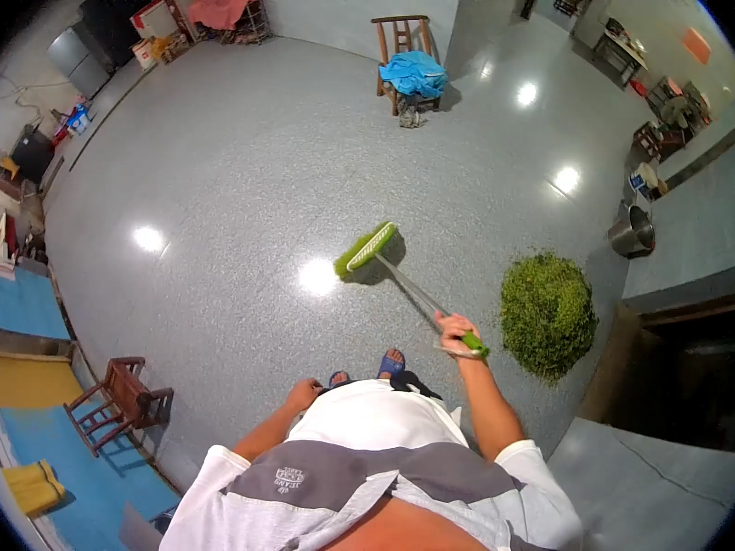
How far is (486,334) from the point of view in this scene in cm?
141.2

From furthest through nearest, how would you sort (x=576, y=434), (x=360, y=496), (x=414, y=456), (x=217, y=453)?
(x=576, y=434)
(x=217, y=453)
(x=414, y=456)
(x=360, y=496)

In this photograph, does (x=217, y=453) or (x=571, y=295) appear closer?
(x=217, y=453)

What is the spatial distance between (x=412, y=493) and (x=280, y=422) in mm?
378

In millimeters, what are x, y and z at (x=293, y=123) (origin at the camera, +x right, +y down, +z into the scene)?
(-535, -1103, 1791)

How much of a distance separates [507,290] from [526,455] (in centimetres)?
132.4

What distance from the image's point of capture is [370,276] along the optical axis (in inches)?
60.11

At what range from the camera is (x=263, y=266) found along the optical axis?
5.052 feet

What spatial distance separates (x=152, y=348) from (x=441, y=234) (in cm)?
198.7

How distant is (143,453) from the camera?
3.490ft

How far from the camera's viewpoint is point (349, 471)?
22.4cm

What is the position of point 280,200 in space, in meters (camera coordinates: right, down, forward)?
(-0.531, -0.464, 1.640)

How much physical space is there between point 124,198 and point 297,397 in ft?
8.792

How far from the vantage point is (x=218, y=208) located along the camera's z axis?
1.664 metres

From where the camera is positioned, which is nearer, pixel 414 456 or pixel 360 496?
pixel 360 496

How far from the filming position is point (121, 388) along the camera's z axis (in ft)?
3.263

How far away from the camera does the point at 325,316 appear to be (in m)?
1.464

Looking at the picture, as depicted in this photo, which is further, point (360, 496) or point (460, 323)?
point (460, 323)

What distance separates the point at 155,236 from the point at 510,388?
2604mm

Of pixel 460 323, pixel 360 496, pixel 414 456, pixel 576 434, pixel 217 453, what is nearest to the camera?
pixel 360 496

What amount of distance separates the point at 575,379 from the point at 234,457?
6.181 ft

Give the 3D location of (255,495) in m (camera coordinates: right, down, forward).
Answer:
(-0.101, 0.198, 0.182)

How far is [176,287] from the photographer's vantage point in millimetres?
1528
